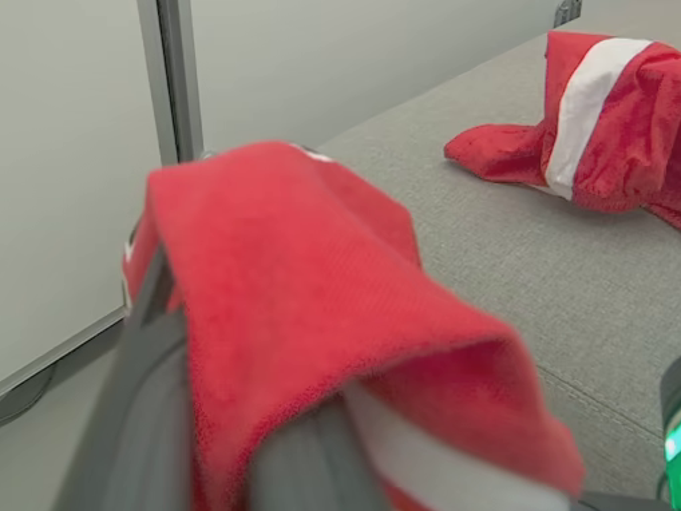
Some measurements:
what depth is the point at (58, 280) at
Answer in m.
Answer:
0.76m.
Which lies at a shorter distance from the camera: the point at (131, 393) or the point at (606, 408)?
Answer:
The point at (131, 393).
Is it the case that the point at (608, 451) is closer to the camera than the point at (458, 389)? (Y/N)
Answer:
N.
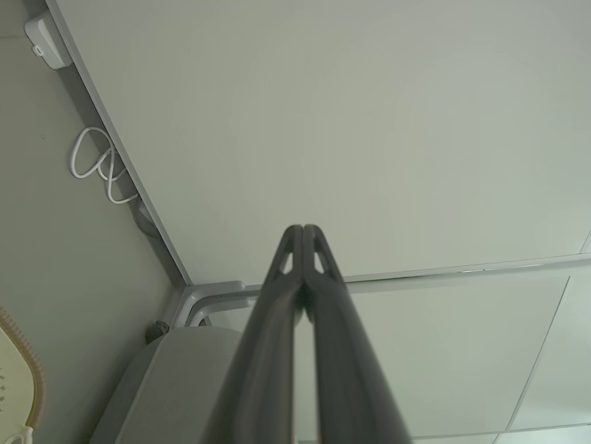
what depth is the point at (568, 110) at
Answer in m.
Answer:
0.59m.
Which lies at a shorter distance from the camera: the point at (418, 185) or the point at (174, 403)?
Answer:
The point at (174, 403).
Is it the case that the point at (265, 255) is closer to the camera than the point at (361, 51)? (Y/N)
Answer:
N.
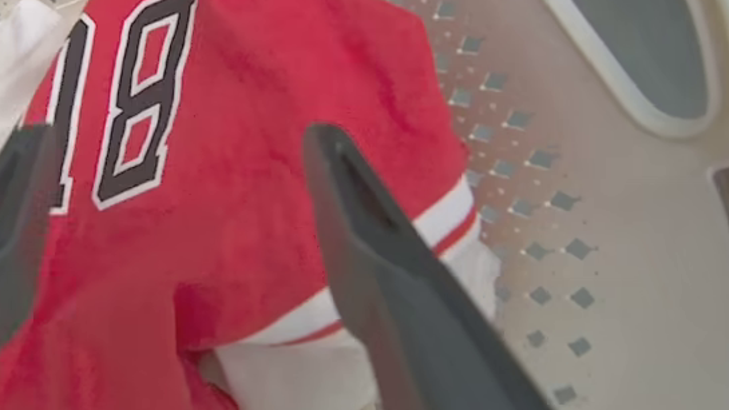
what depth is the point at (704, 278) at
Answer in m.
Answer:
0.16m.
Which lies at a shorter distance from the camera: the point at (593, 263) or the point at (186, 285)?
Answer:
The point at (186, 285).
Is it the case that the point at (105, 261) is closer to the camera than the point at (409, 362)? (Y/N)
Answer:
N.
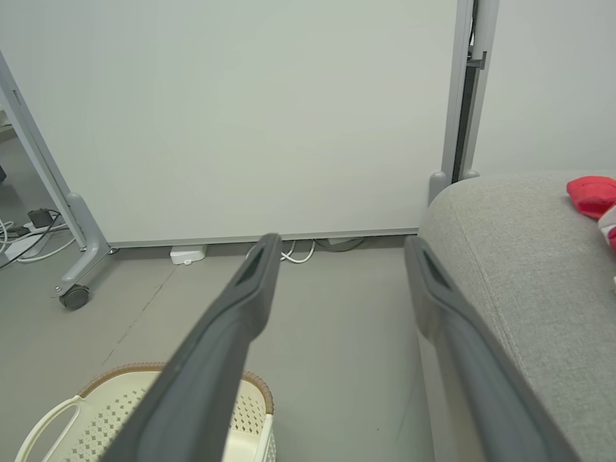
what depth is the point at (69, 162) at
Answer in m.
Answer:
0.84m.
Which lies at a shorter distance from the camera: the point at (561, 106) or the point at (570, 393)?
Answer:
The point at (570, 393).
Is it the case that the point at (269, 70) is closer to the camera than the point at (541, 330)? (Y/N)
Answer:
N.
